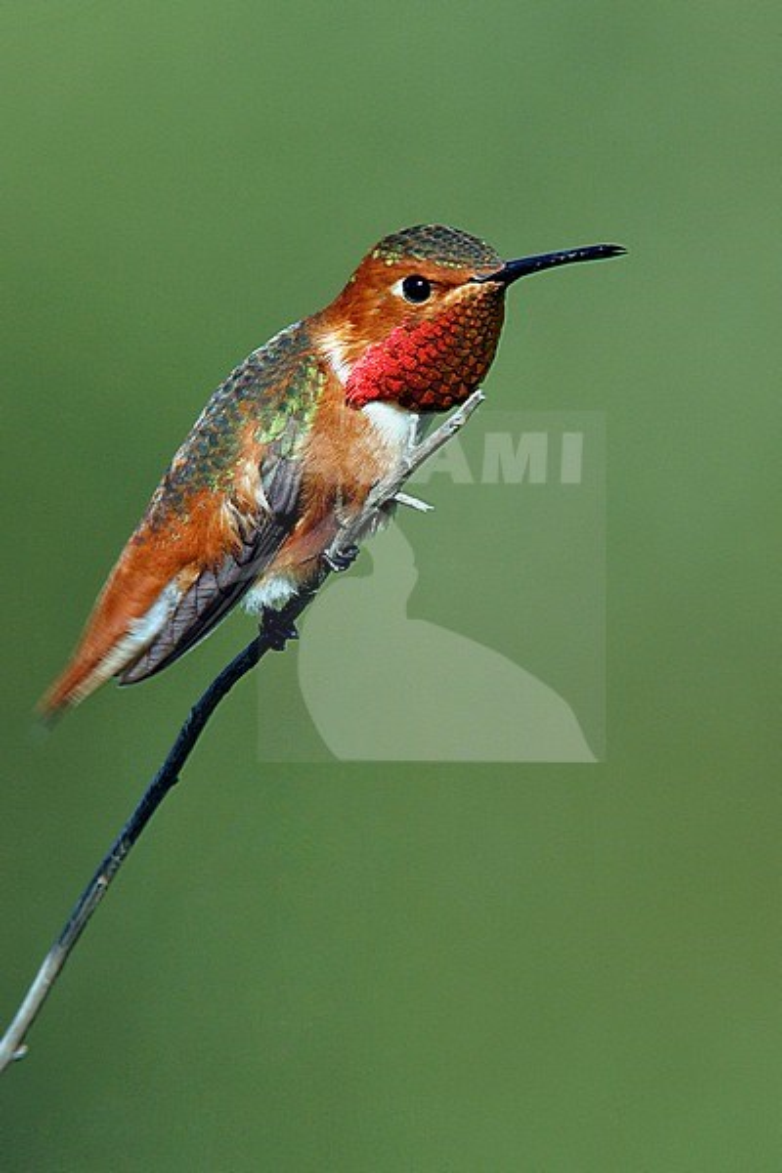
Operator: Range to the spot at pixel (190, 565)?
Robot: 276 mm
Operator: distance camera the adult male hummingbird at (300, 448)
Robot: 273 mm
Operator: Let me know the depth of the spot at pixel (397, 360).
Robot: 266 mm
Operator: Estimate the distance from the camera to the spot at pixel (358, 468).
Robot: 272 mm
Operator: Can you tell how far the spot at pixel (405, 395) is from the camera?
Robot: 266 mm
